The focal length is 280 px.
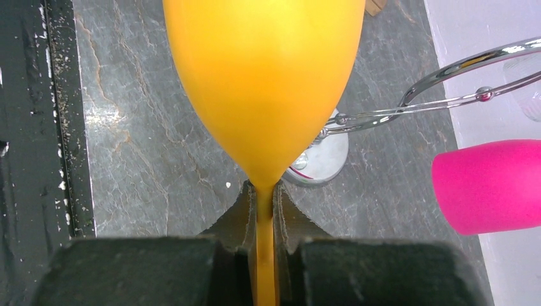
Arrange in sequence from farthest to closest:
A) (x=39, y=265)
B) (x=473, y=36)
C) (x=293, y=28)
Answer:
(x=473, y=36), (x=39, y=265), (x=293, y=28)

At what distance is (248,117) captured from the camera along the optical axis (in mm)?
98

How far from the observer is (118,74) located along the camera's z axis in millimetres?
316

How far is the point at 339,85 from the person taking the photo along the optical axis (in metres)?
0.102

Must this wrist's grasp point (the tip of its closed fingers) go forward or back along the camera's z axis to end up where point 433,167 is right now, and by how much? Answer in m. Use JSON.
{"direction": "forward", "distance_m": 0.120}

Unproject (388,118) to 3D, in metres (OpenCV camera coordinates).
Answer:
(0.138, -0.042, 0.318)

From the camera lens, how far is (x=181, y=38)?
0.090m

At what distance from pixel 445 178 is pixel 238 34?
251 mm

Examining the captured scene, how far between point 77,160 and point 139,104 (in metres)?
0.089

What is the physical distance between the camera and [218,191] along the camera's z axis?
0.348m

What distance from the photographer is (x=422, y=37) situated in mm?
623

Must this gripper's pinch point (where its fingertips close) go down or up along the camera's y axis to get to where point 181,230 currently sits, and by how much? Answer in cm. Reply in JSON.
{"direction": "down", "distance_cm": 7.2}

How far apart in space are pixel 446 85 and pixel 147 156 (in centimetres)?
65.8

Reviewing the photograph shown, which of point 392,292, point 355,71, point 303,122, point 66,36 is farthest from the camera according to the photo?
point 355,71

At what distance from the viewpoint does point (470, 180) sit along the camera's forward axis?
0.236 metres

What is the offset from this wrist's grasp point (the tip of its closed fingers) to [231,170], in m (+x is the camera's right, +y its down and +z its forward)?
(-0.048, 0.004, 0.211)

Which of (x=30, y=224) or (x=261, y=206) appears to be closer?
(x=261, y=206)

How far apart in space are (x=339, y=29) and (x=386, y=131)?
467 millimetres

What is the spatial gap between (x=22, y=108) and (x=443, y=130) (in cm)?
71.0

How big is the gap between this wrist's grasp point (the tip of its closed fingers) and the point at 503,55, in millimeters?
173

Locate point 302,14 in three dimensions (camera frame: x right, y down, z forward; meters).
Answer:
(0.010, -0.042, 0.082)

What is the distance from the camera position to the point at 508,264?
1.892 ft

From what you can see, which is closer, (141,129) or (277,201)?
(277,201)

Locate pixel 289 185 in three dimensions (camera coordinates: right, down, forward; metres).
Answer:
(0.029, 0.046, 0.398)

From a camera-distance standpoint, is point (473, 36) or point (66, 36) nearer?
point (66, 36)

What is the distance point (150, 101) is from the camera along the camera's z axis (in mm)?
327

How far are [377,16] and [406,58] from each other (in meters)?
0.107
